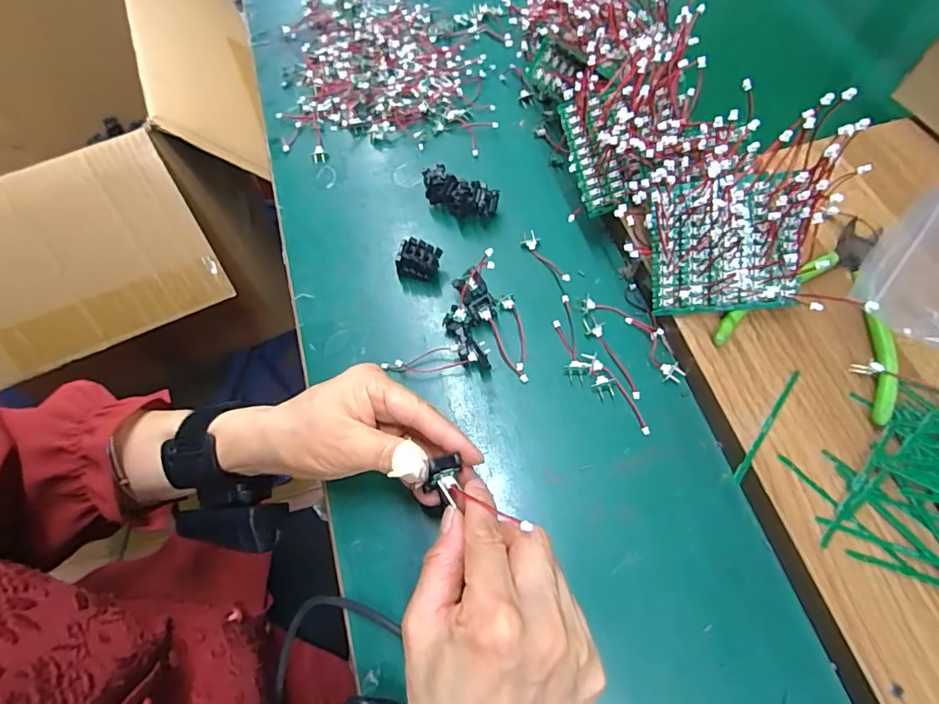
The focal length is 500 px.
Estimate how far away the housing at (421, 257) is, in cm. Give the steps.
Opposite edges: (396, 255), (439, 265)
True size across the line of sight: about 3.4 cm
Apparent size = sqrt((439 - 396)^2 + (265 - 255)^2) = 44 px
Depth = focal length * true size / apparent size = 500 * 3.4 / 44 = 38.6 cm
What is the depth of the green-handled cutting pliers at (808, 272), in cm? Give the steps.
Opposite edges: (721, 316), (895, 404)
True size across the line of sight: about 12.6 cm
Apparent size = sqrt((895 - 721)^2 + (404 - 316)^2) = 195 px
Depth = focal length * true size / apparent size = 500 * 12.6 / 195 = 32.3 cm
